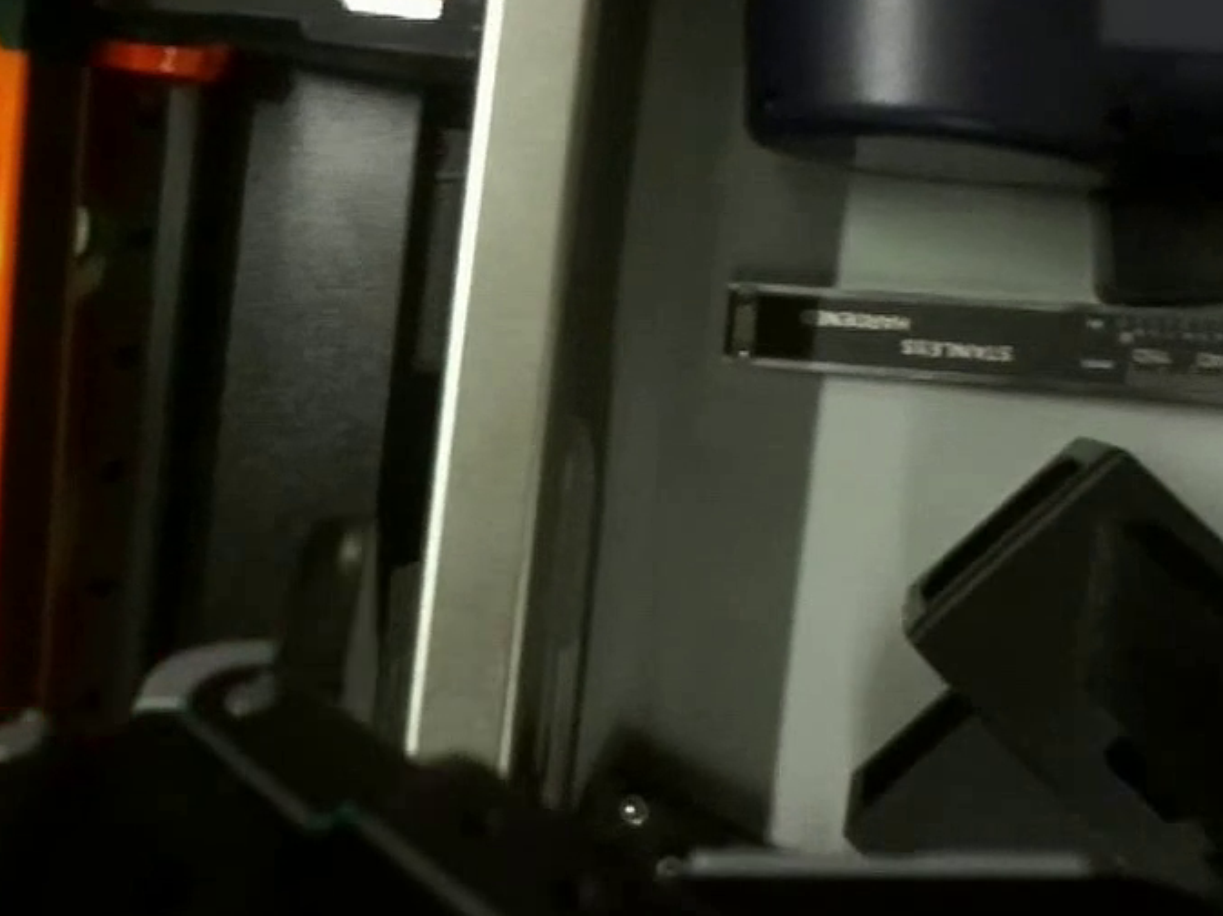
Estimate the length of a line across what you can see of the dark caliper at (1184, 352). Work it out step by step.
Physical size ≈ 1.7 cm
Edges: (1181, 403), (1188, 309)
Size in pixels = √((1188 − 1181)² + (403 − 309)²) = 94 px
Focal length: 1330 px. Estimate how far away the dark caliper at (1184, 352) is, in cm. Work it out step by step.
Depth = focal length × physical size / size in pixels = 1330 × 1.7 / 94 = 24.1 cm
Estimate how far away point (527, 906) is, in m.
0.082
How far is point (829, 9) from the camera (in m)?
0.206
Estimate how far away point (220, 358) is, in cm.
28.8
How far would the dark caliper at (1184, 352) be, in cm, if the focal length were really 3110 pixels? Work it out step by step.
Depth = focal length × physical size / size in pixels = 3110 × 1.7 / 94 = 56.2 cm
